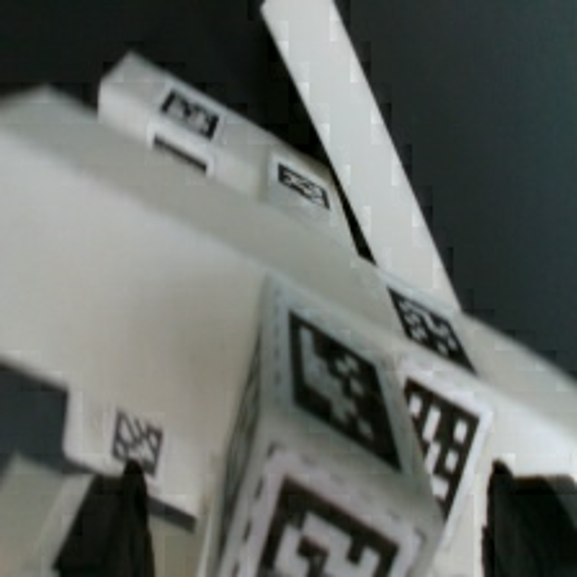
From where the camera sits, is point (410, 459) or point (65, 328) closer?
point (410, 459)

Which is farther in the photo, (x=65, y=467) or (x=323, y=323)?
(x=65, y=467)

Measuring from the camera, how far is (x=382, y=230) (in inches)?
6.48

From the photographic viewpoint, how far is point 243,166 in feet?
0.488

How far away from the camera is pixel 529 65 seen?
0.599 ft

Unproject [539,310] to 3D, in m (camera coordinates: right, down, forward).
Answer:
(0.124, 0.007, 0.206)

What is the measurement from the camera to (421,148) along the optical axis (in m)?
0.188

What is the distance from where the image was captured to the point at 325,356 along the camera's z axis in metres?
0.078

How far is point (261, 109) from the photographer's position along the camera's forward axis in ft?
0.599

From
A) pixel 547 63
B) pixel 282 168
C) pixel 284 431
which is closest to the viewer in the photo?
pixel 284 431

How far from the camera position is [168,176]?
4.09 inches

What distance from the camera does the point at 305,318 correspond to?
84 millimetres

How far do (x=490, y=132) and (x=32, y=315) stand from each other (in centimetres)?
18.3

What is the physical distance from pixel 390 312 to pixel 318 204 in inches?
2.35

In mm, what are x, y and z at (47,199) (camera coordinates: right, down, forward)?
(-53, -10, 88)

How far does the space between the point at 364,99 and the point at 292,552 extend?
4.50 inches

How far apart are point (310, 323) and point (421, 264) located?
99 mm

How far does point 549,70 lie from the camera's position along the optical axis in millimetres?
183

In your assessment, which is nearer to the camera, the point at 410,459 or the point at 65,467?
the point at 410,459

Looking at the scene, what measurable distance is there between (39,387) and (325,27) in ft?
0.568

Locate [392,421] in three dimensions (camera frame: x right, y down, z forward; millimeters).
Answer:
(18, 14, 74)

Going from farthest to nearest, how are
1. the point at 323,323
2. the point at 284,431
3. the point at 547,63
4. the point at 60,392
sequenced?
1. the point at 60,392
2. the point at 547,63
3. the point at 323,323
4. the point at 284,431

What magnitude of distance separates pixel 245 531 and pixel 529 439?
0.078m
